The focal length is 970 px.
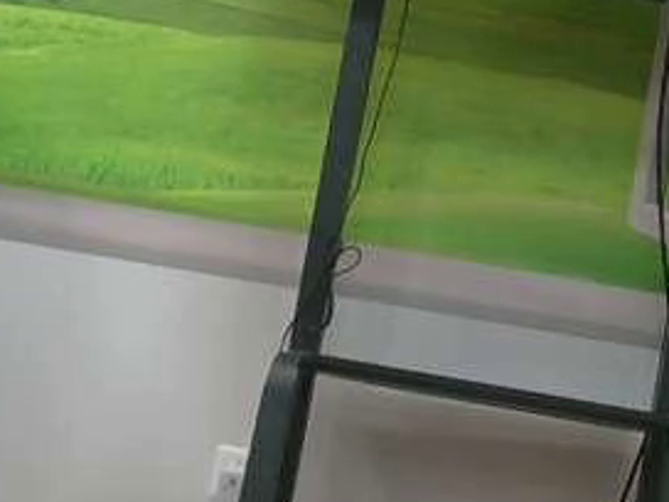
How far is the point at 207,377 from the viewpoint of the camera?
149.4 cm

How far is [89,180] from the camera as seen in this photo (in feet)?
5.16

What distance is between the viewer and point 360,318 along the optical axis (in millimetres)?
1473

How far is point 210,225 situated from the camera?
1.53m

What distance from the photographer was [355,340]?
1.47 meters

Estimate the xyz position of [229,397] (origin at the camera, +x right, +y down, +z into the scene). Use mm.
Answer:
(-158, 225, 1483)

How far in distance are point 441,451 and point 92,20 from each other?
33.92 inches

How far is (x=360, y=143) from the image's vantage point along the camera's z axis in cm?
138.4

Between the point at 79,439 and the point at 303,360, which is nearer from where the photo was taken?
the point at 303,360

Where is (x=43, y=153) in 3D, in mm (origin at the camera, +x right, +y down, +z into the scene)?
(-446, -144, 1593)

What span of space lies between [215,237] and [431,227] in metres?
0.33

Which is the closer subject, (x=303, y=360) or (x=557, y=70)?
(x=303, y=360)

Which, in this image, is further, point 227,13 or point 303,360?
point 227,13

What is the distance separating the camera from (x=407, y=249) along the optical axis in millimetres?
1477

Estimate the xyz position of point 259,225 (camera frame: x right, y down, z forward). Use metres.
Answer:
(-0.112, -0.036, 1.519)

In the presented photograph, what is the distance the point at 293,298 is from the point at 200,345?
0.526 ft

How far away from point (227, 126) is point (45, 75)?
30.0cm

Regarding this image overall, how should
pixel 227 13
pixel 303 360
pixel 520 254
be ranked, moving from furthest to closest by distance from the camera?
pixel 227 13 > pixel 520 254 > pixel 303 360

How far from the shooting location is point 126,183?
61.58 inches

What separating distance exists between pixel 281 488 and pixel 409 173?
51.4 cm

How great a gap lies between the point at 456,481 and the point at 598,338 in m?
0.30

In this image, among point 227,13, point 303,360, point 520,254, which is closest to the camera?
point 303,360

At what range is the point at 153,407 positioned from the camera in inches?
59.04
